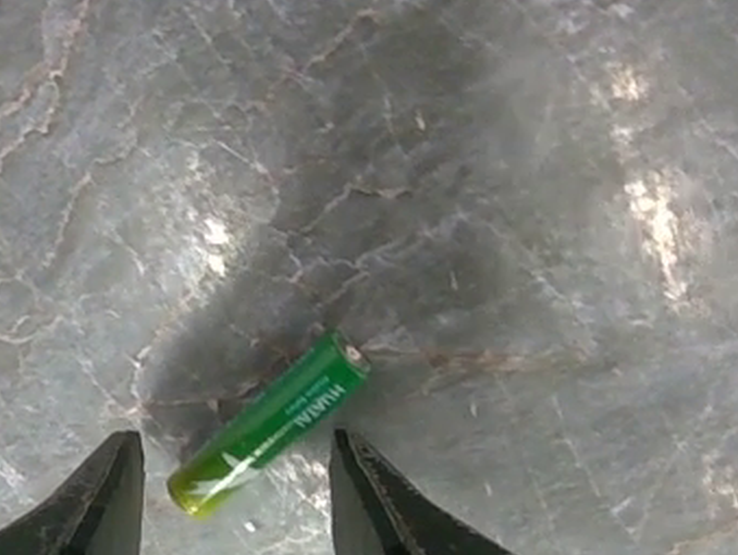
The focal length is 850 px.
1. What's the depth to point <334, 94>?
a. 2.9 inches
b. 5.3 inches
b.
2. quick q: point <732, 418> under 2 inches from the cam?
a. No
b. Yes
a.
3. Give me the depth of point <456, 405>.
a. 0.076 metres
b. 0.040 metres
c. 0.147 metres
c.
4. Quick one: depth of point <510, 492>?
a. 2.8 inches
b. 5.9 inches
b.
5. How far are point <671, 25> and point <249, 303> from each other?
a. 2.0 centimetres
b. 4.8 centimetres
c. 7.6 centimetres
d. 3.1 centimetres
c.
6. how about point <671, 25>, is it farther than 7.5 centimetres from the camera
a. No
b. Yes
b.
